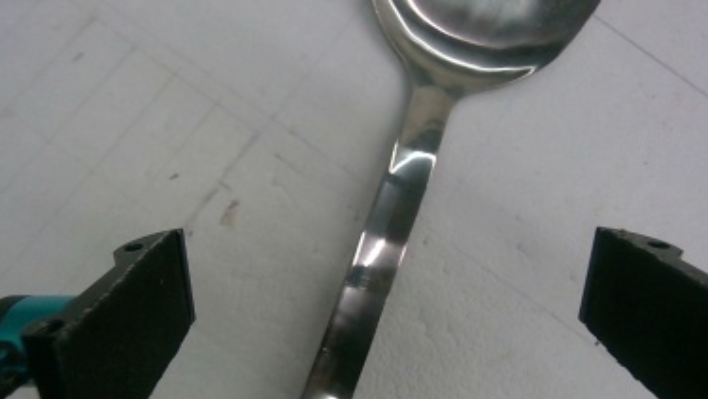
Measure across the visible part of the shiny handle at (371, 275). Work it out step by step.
Physical span ≈ 1.7 cm
Edge pixels: (349, 266), (391, 283)
Apparent span = √((391 − 349)² + (283 − 266)²) = 45 px
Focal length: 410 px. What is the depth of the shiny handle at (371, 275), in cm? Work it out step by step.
Depth = focal length × physical span / apparent span = 410 × 1.7 / 45 = 15.5 cm
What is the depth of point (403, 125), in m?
0.16
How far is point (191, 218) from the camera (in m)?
0.15
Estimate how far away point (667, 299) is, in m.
0.07
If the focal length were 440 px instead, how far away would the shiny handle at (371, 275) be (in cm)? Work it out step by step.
Depth = focal length × physical span / apparent span = 440 × 1.7 / 45 = 16.6 cm
